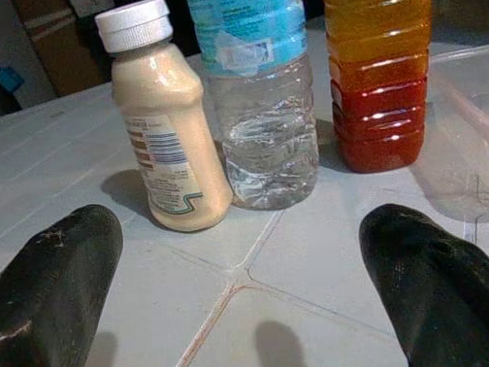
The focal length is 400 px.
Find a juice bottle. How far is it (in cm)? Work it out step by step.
Position in the image: (376, 13)
Edge pixels: (331, 73), (426, 73)
Span in pixels = 426 - 331 = 95 px
Physical span ≈ 5.6 cm
Depth = focal length × physical span / span in pixels = 400 × 5.6 / 95 = 23.6 cm
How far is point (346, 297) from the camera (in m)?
0.19
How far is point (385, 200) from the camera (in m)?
0.24
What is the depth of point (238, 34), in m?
0.20
